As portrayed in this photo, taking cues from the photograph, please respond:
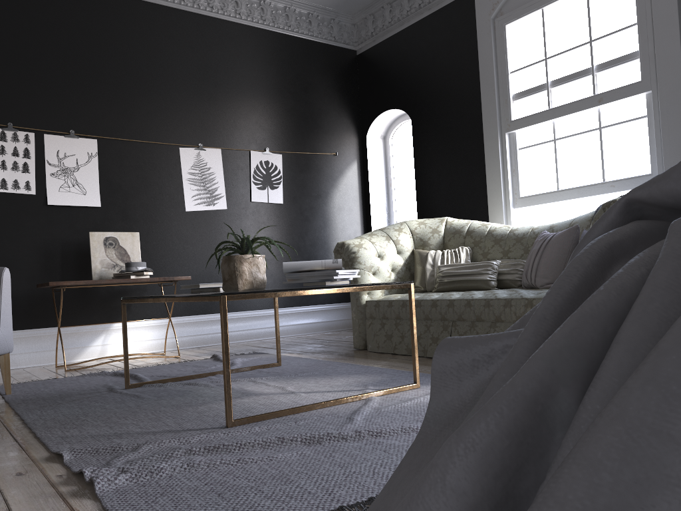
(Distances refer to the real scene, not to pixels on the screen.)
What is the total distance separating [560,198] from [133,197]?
4.01 meters

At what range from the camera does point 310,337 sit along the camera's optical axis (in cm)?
640

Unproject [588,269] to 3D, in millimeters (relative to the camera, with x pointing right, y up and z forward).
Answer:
(269, -2, 639)

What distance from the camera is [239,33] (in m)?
6.55

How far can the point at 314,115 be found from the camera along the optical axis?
7.09 meters

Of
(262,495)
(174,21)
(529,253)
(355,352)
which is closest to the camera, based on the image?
(262,495)

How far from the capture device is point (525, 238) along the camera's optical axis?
4.79m

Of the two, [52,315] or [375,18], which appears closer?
[52,315]

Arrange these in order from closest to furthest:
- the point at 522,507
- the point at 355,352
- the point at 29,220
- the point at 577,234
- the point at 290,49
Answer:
1. the point at 522,507
2. the point at 577,234
3. the point at 355,352
4. the point at 29,220
5. the point at 290,49

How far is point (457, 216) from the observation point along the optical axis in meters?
6.25

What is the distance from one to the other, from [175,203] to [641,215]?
5.66 m

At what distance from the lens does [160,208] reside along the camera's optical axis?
5918 millimetres

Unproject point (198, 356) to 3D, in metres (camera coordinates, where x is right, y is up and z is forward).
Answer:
(-1.24, -0.78, 5.16)

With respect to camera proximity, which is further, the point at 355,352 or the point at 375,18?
the point at 375,18

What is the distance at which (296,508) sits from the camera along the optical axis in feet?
4.97

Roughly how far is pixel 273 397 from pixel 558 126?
12.1ft

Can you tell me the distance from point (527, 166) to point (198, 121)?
11.0 feet

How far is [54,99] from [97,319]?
6.74 feet

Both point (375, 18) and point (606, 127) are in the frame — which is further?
point (375, 18)

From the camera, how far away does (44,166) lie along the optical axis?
17.4ft

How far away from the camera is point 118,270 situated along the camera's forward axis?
5.33 m

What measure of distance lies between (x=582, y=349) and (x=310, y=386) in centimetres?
288

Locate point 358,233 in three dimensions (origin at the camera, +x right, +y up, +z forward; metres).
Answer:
(0.23, 0.43, 7.39)
